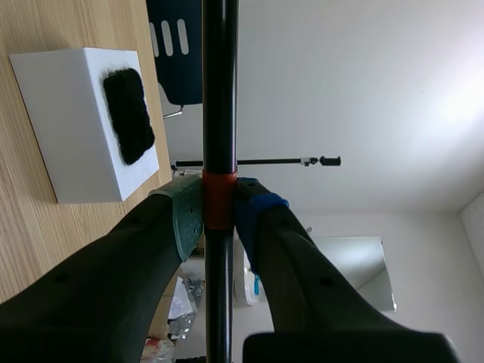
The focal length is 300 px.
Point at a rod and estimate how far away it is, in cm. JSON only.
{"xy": [220, 91], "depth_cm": 10.6}
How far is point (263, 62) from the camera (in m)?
1.407
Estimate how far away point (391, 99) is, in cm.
152.9
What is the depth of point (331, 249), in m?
2.562
